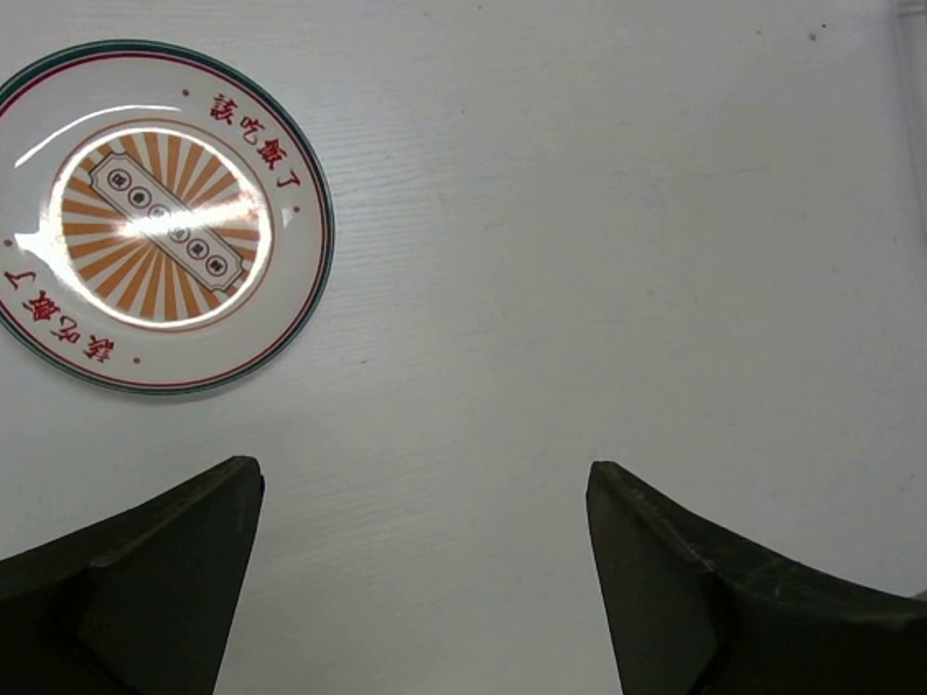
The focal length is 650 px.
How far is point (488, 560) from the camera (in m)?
0.421
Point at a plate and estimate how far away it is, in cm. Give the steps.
Pixel: (144, 205)
Opposite edges: (143, 41), (143, 392)
Apparent span = 392 - 41 = 351 px
Actual span ≈ 18.2 cm
Distance from the camera = focal length · actual span / apparent span = 650 · 18.2 / 351 = 33.7 cm
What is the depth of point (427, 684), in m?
0.410
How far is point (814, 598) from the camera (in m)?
0.070
